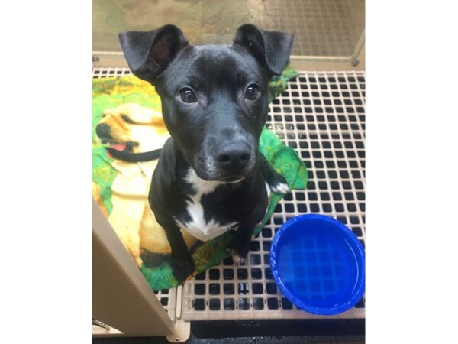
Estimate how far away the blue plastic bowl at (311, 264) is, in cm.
65.1
